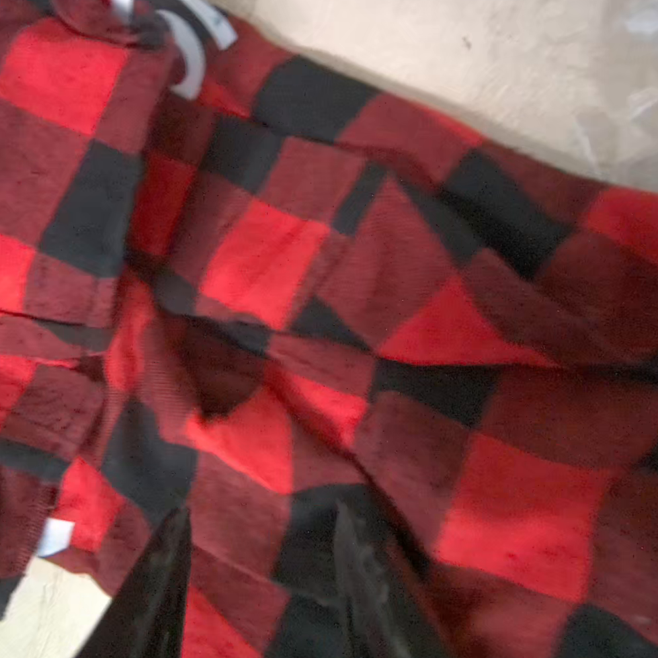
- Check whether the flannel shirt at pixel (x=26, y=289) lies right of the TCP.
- No.
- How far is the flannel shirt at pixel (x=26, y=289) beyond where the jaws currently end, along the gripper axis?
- 67 mm.
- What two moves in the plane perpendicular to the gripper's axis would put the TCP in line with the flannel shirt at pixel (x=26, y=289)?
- 74 mm to the left, then 22 mm up.
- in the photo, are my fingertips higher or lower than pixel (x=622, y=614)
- Higher.
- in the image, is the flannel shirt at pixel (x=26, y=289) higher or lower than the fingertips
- Higher.
